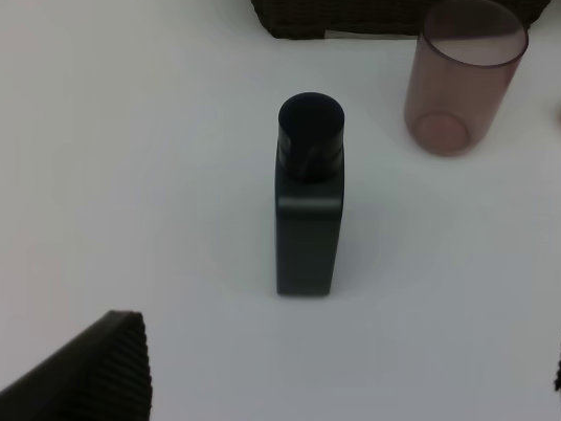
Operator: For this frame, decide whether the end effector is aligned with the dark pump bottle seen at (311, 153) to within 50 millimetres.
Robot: yes
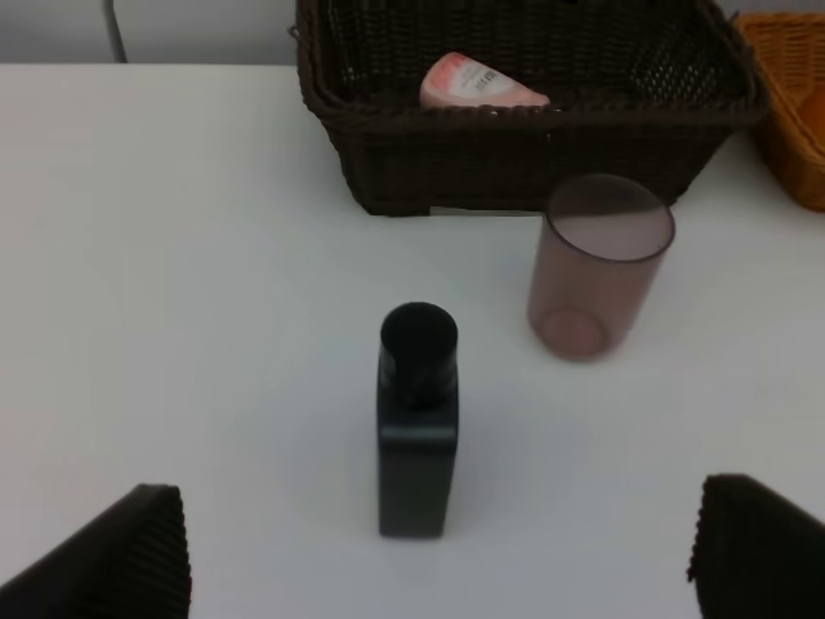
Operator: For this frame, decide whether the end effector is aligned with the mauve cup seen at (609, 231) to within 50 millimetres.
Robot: no
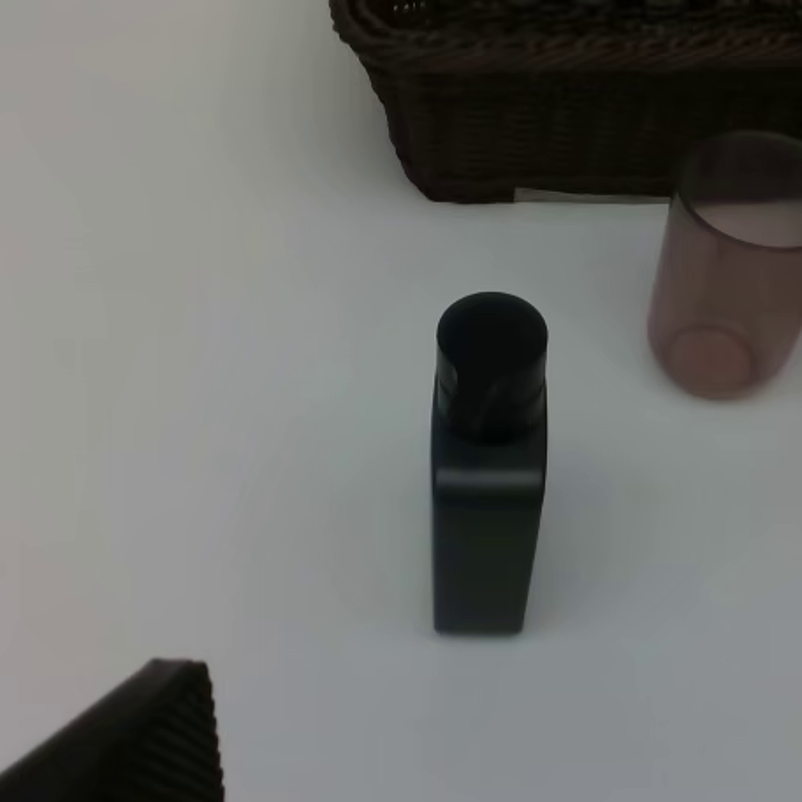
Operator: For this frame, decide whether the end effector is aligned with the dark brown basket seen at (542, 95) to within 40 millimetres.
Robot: yes
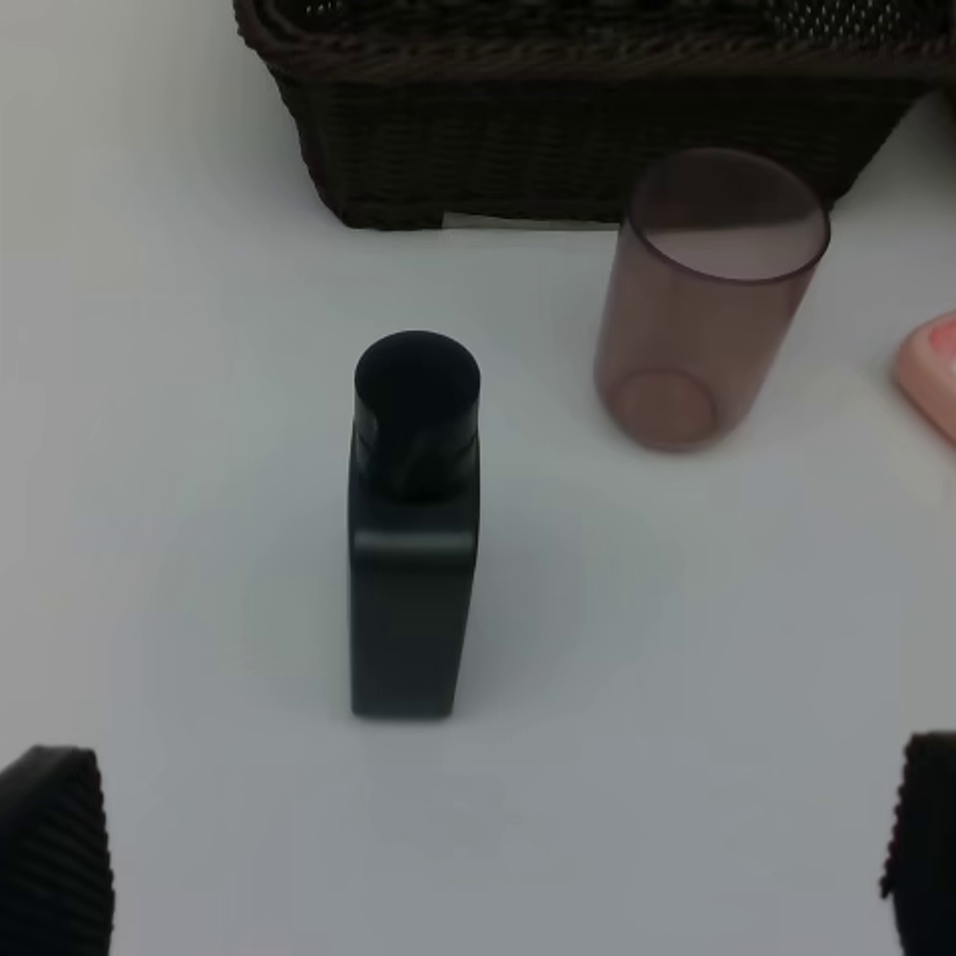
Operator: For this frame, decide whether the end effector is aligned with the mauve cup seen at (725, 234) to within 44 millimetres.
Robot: no
